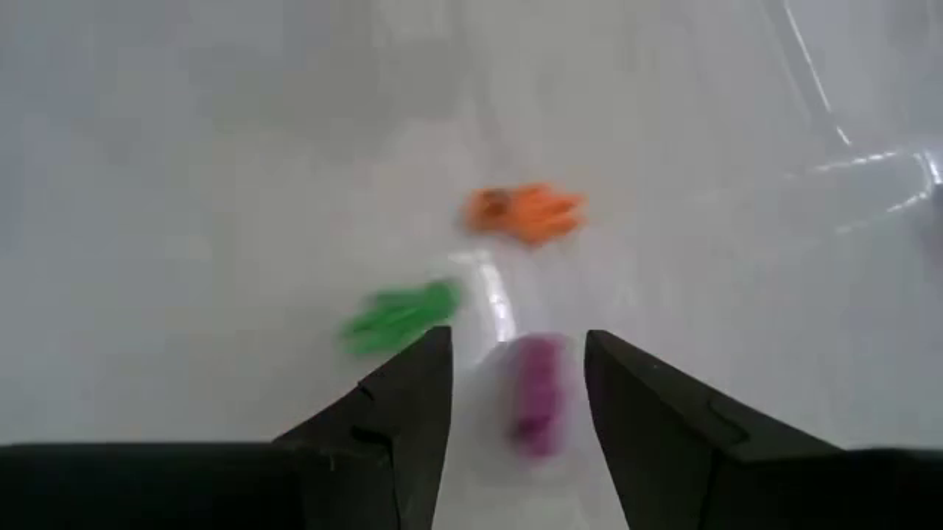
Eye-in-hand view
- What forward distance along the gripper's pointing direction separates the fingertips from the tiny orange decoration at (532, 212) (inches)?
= 1.7
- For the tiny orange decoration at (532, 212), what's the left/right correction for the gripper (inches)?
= right 0.2
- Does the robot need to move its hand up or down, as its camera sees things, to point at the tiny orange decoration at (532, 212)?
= up
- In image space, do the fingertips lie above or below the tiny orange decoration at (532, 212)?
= below
